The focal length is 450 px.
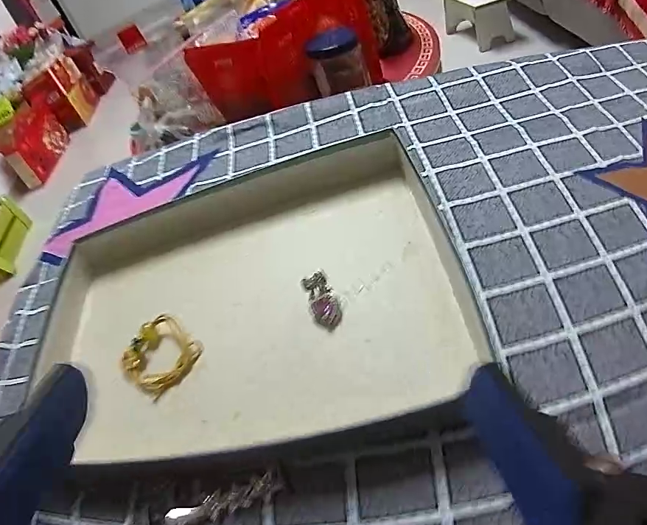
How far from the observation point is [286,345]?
10.45 inches

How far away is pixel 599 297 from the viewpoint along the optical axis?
0.224 metres

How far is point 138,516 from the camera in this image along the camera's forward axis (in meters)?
0.214

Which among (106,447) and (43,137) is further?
(43,137)

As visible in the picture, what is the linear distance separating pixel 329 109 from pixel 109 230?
239mm

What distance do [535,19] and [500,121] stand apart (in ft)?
5.265

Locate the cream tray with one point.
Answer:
(443, 253)

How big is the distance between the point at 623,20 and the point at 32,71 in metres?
2.742

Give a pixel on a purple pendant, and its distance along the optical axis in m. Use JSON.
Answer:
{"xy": [326, 308], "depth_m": 0.266}

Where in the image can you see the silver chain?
[226, 500]

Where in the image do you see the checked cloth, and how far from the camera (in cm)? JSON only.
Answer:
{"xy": [620, 327], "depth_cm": 20.9}

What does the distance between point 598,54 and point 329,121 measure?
29.6 centimetres

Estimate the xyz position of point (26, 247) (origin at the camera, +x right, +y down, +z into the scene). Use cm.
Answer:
(-121.3, -4.9, 157.4)

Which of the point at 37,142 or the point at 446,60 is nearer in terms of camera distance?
the point at 446,60

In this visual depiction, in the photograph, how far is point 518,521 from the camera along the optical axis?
0.167 meters

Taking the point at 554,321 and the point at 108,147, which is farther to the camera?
the point at 108,147

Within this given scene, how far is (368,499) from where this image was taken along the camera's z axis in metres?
0.196

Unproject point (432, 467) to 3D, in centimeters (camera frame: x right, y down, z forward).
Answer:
(5.4, 9.8, 19.8)

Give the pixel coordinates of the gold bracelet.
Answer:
[161, 354]

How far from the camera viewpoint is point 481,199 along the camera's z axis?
29.9cm

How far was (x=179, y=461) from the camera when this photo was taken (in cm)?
20.4

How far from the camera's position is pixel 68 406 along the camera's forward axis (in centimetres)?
9.2
